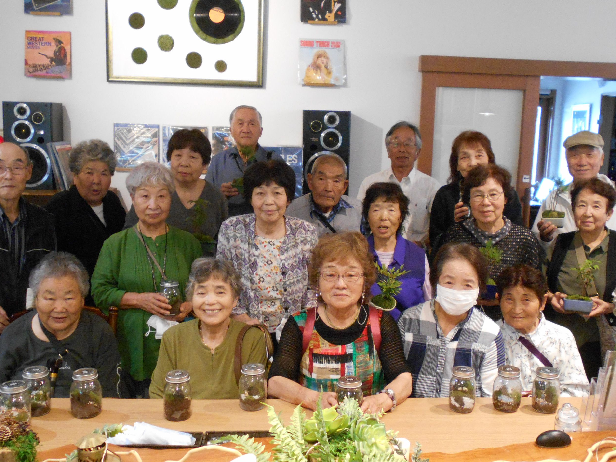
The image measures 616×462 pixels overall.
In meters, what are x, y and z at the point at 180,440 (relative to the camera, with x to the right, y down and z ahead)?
(-0.36, 0.59, 1.77)

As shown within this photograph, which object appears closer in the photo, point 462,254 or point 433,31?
point 462,254

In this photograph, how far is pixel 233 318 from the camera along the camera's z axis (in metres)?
2.60

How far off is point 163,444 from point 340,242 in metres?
0.96

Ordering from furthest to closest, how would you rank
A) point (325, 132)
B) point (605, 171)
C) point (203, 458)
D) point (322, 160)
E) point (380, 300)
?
point (605, 171) → point (325, 132) → point (322, 160) → point (380, 300) → point (203, 458)

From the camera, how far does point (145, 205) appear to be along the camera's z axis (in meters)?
2.94

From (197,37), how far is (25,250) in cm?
257

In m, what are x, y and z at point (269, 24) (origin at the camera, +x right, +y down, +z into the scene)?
(-0.30, -1.59, 4.92)

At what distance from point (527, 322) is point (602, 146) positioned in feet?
6.17

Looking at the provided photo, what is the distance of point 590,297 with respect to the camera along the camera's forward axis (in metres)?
2.96

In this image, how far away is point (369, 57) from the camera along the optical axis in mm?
4975

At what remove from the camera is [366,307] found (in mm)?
2374

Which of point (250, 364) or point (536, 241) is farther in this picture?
point (536, 241)

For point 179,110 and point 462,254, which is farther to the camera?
point 179,110

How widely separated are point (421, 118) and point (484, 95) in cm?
55

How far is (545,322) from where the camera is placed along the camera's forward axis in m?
2.45

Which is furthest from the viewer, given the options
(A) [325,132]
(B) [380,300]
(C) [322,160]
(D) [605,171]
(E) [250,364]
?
(D) [605,171]

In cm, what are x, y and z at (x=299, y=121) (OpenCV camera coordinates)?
(-6, -86, 502)

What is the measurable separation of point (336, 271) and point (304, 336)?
27cm

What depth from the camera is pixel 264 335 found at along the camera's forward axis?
8.05ft

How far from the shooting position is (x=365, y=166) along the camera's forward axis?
510 cm

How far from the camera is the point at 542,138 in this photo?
964 cm

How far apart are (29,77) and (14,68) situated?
0.44 feet
